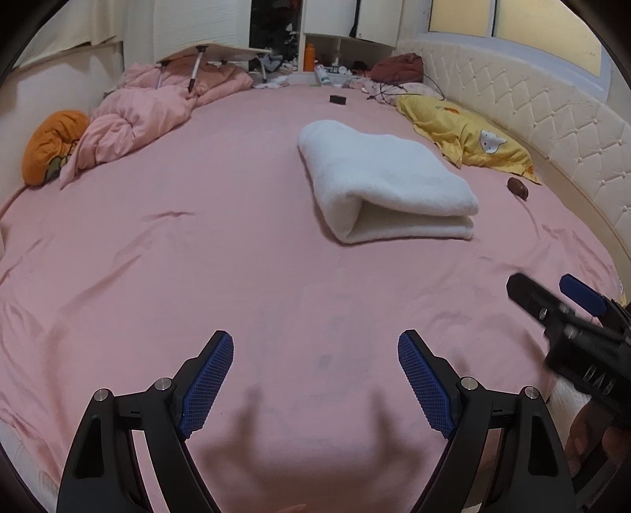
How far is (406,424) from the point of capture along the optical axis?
5.90 inches

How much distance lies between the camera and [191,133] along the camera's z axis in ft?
1.781

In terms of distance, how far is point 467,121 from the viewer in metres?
0.506

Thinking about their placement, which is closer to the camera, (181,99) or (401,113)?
(181,99)

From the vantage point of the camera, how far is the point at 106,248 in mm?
247

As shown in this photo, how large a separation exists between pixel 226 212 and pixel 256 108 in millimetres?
647

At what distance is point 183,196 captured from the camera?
0.334 m

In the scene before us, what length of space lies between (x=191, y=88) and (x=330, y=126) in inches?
32.10

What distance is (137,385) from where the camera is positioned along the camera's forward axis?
0.148 m

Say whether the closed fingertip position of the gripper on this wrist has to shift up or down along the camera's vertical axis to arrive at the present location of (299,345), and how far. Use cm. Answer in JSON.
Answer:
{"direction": "down", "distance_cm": 2.9}

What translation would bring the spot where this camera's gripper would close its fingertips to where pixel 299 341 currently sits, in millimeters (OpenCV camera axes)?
(-13, 27, 69)

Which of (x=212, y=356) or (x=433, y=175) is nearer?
(x=212, y=356)

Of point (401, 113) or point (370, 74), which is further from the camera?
point (370, 74)

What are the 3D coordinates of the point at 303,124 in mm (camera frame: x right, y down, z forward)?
(-32, -394, 584)

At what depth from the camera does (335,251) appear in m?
0.273

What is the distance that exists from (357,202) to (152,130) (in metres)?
0.643

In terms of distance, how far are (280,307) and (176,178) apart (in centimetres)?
33.4

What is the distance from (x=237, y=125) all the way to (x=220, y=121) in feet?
0.337

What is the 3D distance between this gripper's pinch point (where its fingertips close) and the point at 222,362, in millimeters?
53

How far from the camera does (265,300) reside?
0.225 metres

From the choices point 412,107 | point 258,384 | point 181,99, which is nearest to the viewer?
point 258,384

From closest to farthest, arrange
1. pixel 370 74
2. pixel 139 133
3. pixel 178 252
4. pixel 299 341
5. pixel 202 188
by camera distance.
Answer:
1. pixel 299 341
2. pixel 178 252
3. pixel 202 188
4. pixel 139 133
5. pixel 370 74

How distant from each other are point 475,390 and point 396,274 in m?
0.196

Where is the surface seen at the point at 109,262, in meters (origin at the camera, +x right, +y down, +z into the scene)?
(-0.266, -0.008, 0.231)

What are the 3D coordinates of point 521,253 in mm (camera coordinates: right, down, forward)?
(340, -25, 293)

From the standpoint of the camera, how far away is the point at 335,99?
2.770 feet

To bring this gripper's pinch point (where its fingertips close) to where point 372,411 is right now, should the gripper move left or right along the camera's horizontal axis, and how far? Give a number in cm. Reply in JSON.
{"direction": "right", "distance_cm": 4.4}
